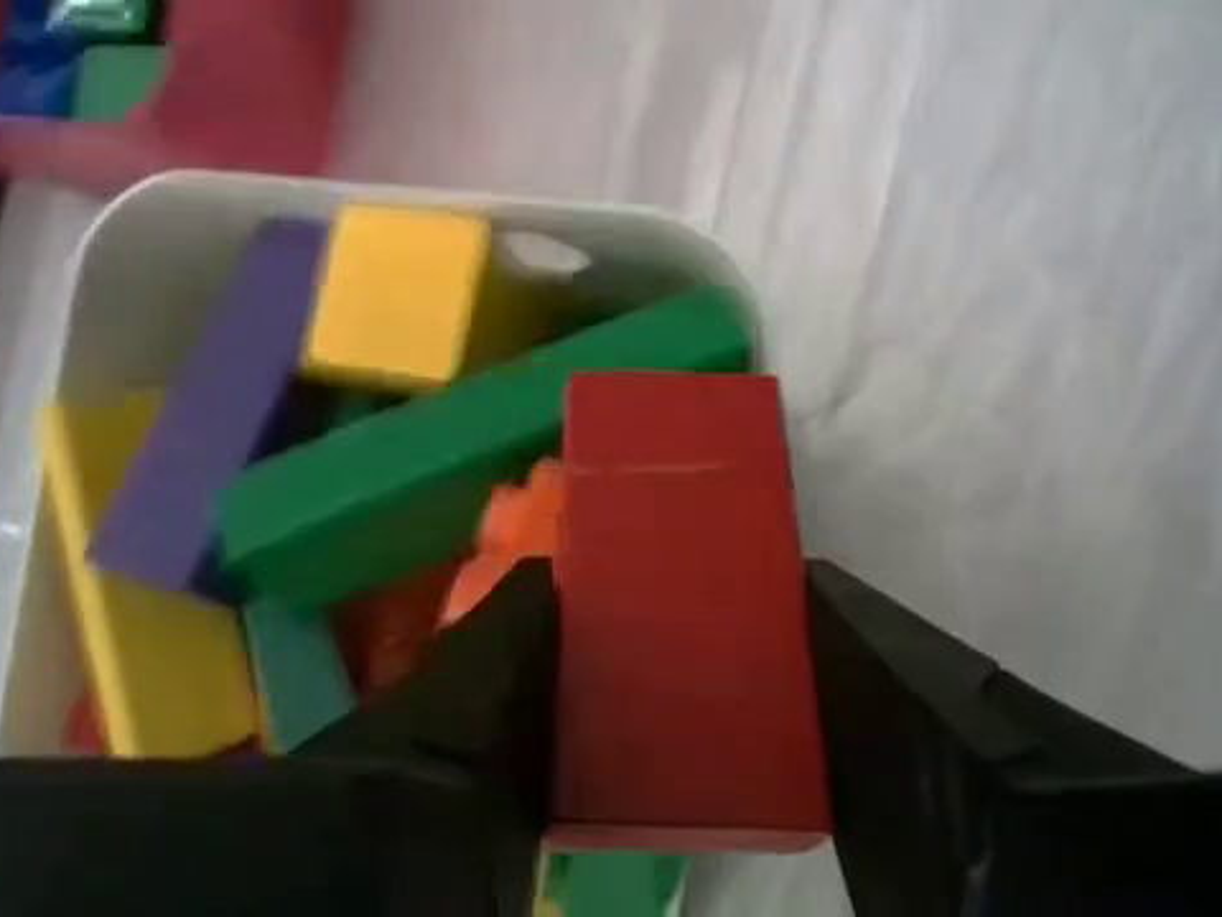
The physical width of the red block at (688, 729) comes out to 2.7 centimetres.
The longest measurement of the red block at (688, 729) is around 5.8 centimetres.
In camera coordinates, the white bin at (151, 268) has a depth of 17.0 centimetres.
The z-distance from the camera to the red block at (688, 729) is 8.7 centimetres.
